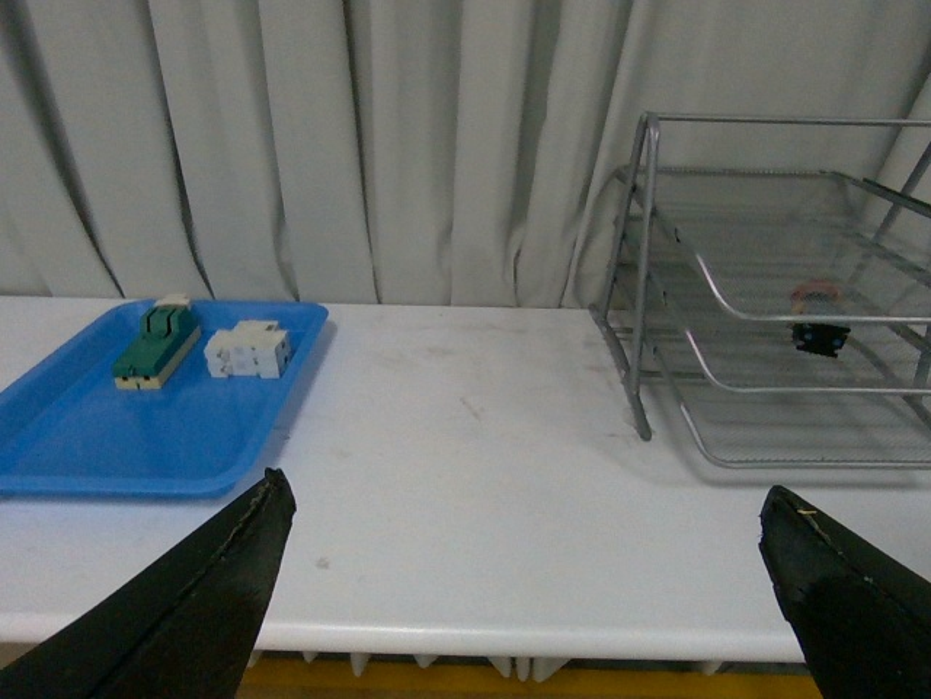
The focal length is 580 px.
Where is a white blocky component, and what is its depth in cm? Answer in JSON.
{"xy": [249, 351], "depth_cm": 58.5}
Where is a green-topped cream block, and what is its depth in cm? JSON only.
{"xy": [154, 345], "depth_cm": 59.8}
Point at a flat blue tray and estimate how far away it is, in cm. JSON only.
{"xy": [88, 423], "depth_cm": 54.4}
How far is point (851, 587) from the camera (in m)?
0.078
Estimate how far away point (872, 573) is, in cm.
7.6
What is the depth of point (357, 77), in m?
0.605
